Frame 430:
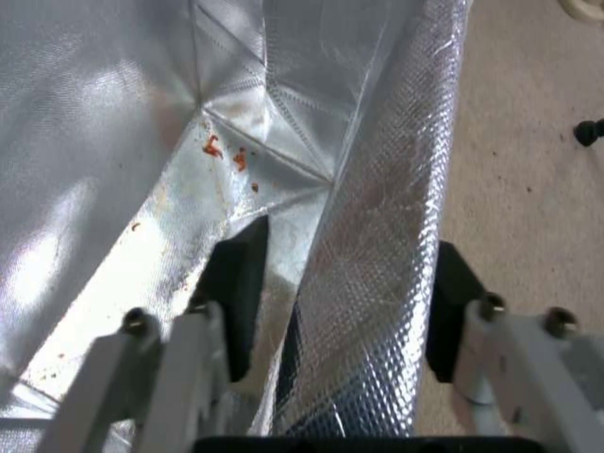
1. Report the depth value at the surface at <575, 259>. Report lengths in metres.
approximately 0.342 m
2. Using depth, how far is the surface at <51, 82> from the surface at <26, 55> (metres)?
approximately 0.020 m
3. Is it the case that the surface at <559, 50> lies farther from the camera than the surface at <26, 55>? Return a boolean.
true
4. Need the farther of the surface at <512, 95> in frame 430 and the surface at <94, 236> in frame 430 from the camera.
the surface at <512, 95> in frame 430
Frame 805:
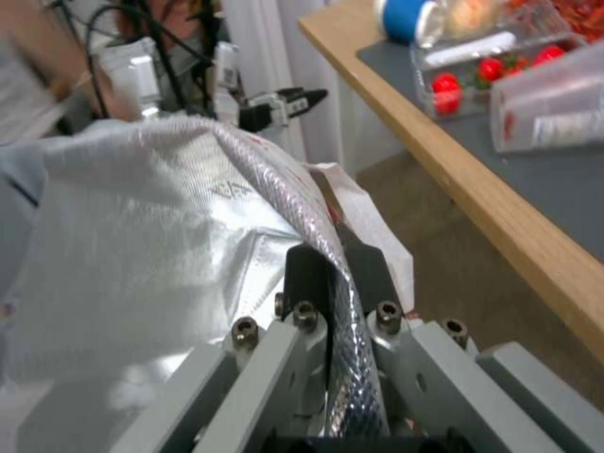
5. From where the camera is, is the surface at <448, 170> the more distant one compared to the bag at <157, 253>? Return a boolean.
true
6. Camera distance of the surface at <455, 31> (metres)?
approximately 0.491 m
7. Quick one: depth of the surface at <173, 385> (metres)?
approximately 0.072 m
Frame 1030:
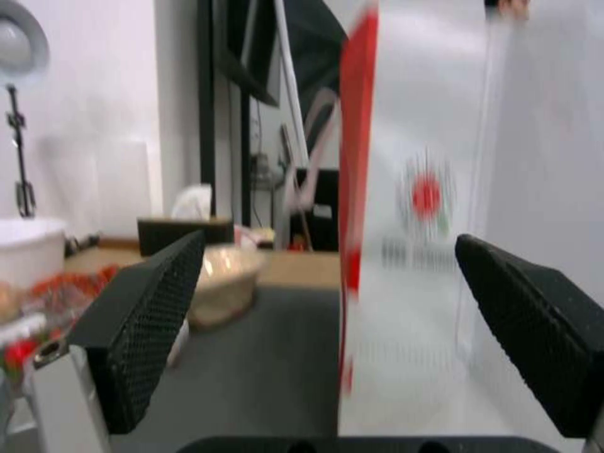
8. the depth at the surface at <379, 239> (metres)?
approximately 0.213 m
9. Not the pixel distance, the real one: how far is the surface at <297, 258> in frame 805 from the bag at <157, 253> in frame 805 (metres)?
approximately 0.115 m
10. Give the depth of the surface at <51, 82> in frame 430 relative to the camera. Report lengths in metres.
approximately 0.220 m
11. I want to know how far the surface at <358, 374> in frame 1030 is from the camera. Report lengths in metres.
approximately 0.227 m
